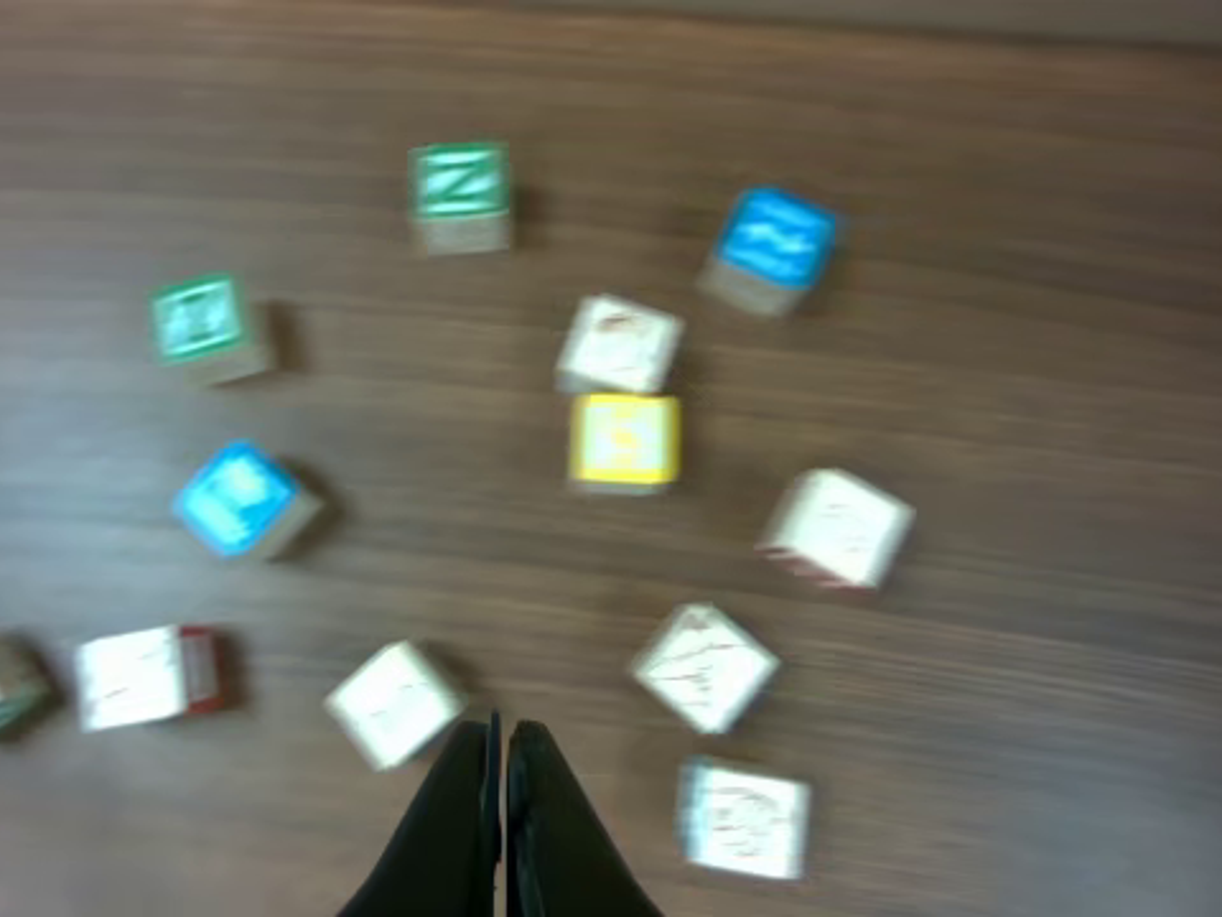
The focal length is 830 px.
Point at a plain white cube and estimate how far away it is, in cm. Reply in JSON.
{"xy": [703, 666], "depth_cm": 26.5}
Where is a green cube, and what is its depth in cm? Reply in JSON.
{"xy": [462, 169], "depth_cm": 30.5}
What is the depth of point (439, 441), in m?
0.317
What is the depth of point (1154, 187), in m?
0.321
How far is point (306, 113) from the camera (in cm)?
35.1
